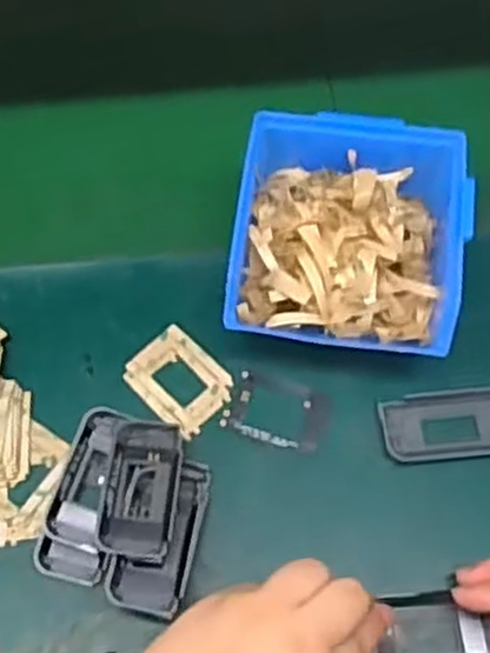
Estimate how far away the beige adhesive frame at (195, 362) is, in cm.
50.1
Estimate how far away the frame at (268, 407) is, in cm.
48.9
